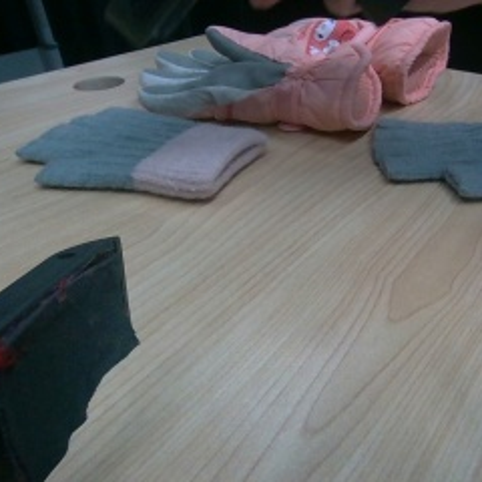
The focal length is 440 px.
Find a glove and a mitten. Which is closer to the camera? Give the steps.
Glove: pixel (231, 85), depth ≈ 32.3 cm
Mitten: pixel (129, 149), depth ≈ 27.9 cm
Compare the depths: 27.9 < 32.3
Answer: mitten
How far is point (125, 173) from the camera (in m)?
0.254
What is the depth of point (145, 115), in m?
0.329
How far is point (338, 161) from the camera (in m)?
0.290
